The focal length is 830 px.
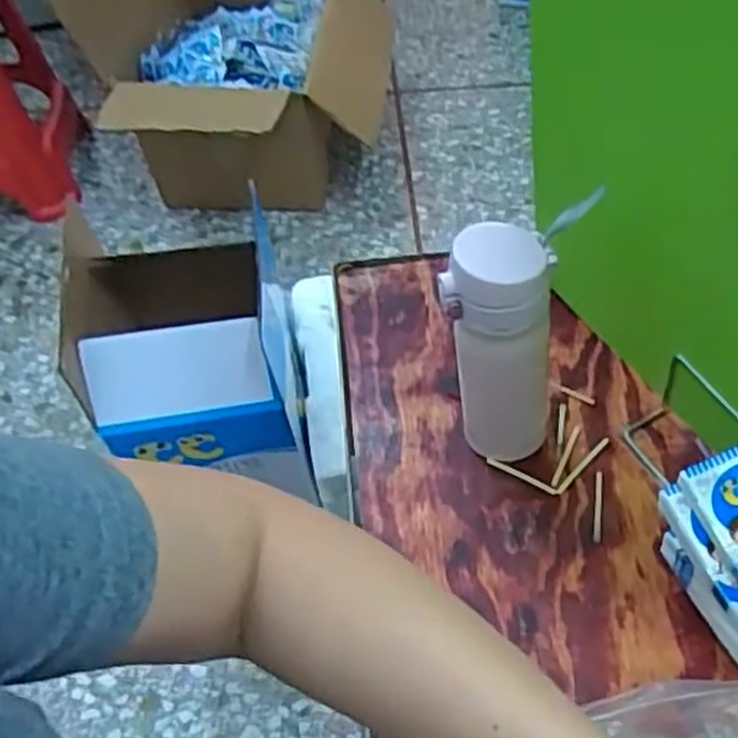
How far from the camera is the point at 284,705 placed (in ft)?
3.884

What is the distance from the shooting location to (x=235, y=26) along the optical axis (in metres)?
2.090

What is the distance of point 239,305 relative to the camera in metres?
1.164

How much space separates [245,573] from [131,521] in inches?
1.93

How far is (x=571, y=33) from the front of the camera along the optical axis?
478 mm

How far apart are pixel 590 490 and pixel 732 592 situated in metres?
0.173

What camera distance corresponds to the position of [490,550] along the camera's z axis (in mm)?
610

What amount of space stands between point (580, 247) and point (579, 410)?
136mm

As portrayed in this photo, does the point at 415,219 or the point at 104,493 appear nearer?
the point at 104,493

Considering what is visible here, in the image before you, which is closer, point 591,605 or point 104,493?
point 104,493

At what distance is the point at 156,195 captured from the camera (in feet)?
6.675

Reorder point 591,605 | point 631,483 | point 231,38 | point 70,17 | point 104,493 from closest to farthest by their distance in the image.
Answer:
point 104,493 → point 591,605 → point 631,483 → point 70,17 → point 231,38

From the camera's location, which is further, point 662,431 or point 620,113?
point 662,431

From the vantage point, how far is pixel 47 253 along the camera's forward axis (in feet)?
6.314

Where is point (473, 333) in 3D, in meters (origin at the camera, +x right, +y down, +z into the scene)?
(0.074, -0.023, 0.565)

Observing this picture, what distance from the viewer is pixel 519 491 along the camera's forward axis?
25.51 inches

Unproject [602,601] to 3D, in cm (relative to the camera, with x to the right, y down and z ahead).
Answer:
(17.0, 16.9, 56.9)

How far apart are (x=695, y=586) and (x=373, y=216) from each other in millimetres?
1482

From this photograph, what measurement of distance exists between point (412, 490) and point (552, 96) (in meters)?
0.308

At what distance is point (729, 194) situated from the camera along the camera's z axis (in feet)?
1.909

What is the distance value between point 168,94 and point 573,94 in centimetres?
133.1

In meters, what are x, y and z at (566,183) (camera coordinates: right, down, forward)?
(0.154, -0.139, 0.635)

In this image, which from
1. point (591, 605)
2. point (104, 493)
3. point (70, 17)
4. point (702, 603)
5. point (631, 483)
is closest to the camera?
point (104, 493)
